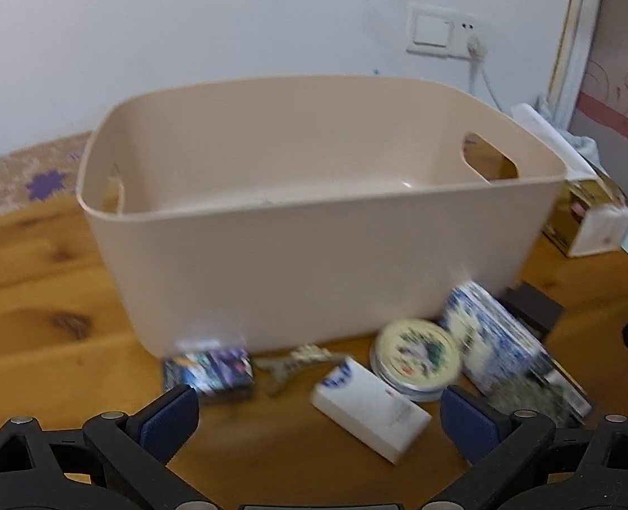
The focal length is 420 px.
Prompt: Along the viewing direction, how far away is the round tin near x=415, y=358? Answer in centimeters. Just the number.
Response: 23.7

Prompt: Along the viewing direction, how far away is the small dark printed box near x=209, y=372? Answer in centimeters. Just the number.
Response: 22.0

Prompt: Along the viewing direction, how far away is the wooden table near x=13, y=327? Answer in centimeters. Just the number.
Response: 26.0

Prompt: Along the viewing direction, how far away is the spot at pixel x=145, y=266? Answer in centimeters. Just the number.
Response: 18.1

Prompt: Along the viewing direction, how far away is the white box near x=369, y=408? Answer in centimeters. Just the number.
Response: 21.5

Prompt: Along the viewing direction, how far away is the spot at pixel x=220, y=245? Answer in centimeters. Just the number.
Response: 18.1

